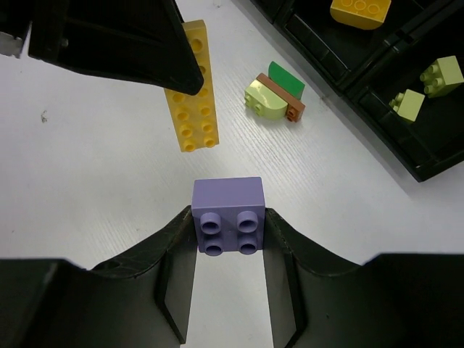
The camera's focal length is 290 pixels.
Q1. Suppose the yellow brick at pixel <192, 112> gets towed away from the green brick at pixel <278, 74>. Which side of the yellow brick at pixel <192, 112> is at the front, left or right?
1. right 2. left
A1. 2

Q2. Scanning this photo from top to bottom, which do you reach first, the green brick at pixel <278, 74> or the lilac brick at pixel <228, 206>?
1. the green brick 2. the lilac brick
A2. 1

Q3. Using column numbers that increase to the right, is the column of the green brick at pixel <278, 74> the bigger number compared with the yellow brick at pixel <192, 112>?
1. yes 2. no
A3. 1

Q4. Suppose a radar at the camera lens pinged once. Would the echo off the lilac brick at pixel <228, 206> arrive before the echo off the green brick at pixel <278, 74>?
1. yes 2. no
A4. 1

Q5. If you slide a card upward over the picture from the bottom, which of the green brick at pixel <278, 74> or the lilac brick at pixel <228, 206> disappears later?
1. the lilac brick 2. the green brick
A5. 2

